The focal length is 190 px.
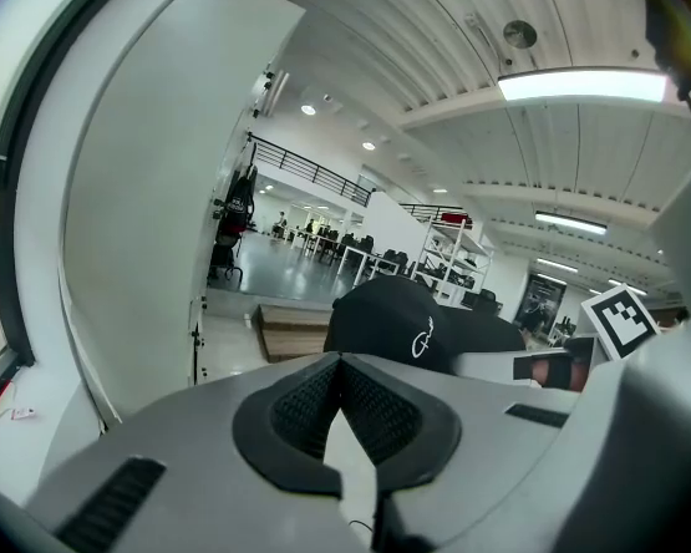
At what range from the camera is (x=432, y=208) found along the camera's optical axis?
8.15 meters

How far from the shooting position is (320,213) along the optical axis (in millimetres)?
7875

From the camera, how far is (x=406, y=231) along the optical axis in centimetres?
704.6

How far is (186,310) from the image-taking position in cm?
45.3

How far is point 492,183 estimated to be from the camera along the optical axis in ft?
8.57

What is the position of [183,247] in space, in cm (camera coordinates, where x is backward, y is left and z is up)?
(-40.0, 43.2, 7.2)

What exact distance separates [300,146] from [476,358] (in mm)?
8267

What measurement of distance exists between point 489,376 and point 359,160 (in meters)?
9.22

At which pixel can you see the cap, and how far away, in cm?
(406,320), 19.6 cm

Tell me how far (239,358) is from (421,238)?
6.76 m

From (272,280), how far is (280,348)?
1.23 meters

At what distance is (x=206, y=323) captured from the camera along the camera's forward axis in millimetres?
1527

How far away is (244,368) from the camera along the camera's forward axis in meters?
1.26

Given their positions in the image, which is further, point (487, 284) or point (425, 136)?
point (487, 284)

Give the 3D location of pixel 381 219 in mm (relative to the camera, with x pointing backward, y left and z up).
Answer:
(-7808, -1573, 2436)

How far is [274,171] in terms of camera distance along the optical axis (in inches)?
245.16

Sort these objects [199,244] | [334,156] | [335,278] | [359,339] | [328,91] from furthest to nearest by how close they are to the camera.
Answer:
[334,156]
[335,278]
[328,91]
[199,244]
[359,339]

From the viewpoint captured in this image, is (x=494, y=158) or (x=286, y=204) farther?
(x=286, y=204)
